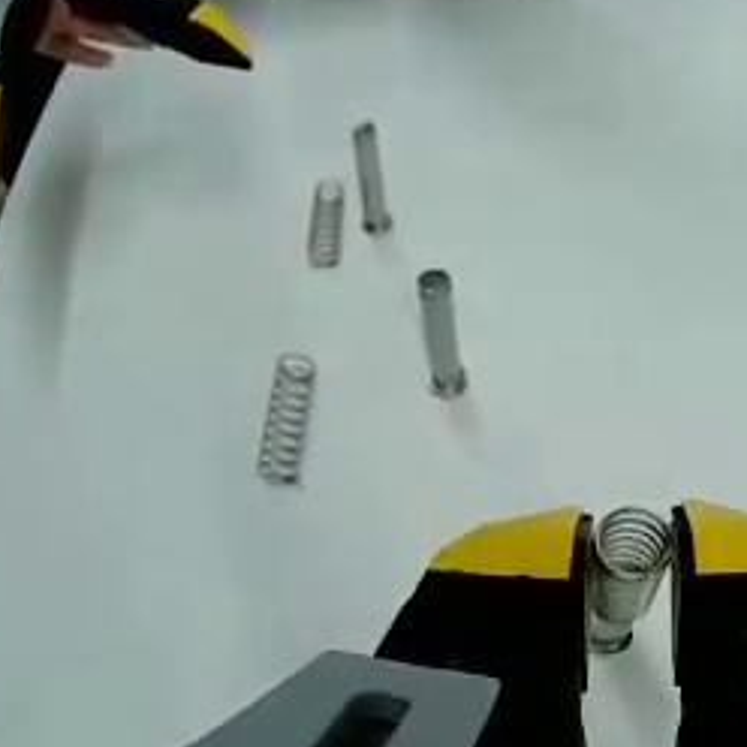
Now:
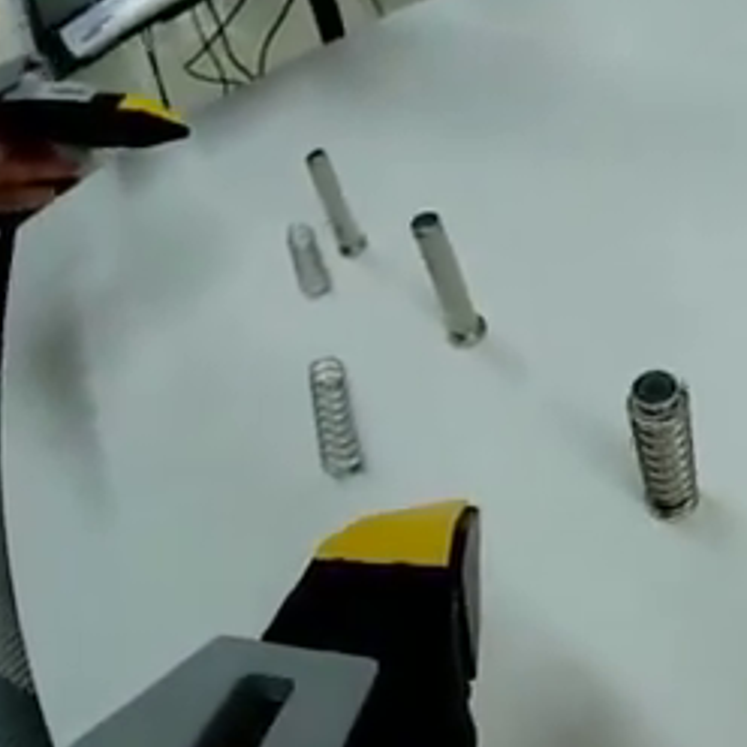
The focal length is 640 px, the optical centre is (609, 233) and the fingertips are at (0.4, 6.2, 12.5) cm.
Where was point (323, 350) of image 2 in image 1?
[302, 342]
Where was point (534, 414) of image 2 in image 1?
[477, 501]
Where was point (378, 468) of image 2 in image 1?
[309, 486]
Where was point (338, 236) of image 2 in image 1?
[365, 210]
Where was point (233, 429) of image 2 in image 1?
[190, 381]
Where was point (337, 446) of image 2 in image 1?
[281, 448]
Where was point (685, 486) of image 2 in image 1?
[625, 634]
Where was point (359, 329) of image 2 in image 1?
[348, 327]
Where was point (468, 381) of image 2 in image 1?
[428, 432]
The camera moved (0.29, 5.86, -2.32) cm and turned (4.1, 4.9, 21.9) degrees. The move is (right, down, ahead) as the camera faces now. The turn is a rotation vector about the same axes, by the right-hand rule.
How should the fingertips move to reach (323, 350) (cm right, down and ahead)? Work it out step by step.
Match in image 1: (302, 342)
Lens distortion: large, but it has little effect on this depth
Corrected for the turn = (302, 342) rotated by (-4.1, -4.9, -21.9) degrees = (303, 520)
Shift in y = 520 - 350 = 170 px
Pixels from centre = 520 - 233 = 287 px
Depth = (focal length × move down - pixels from centre × move ahead) / shift = (640 × 5.86 - 287 × (-2.32)) / 170 = (3750.4 - (-665.84)) / 170 = 4416.24 / 170 = 26.0 cm
Right of the camera ≈ -12.7 cm
Down from the camera ≈ 5.2 cm
From the fingertips = (right, down, depth) - fingertips = (-12.7, 5.2, 26.0) - (0.4, 6.2, 12.5) = (-13.1, -1.0, 13.5) cm
Would closing now pinch that exact spot? no
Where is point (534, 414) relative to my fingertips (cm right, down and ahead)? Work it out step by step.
Match in image 1: (477, 501)
Lens distortion: too large to triangulate
Estimated depth ≈ 22.1 cm
Right of the camera ≈ -2.7 cm
Down from the camera ≈ 6.5 cm
From the fingertips = (right, down, depth) - fingertips = (-2.7, 6.5, 22.1) - (0.4, 6.2, 12.5) = (-3.1, 0.3, 9.6) cm
Would closing now pinch that exact spot? no
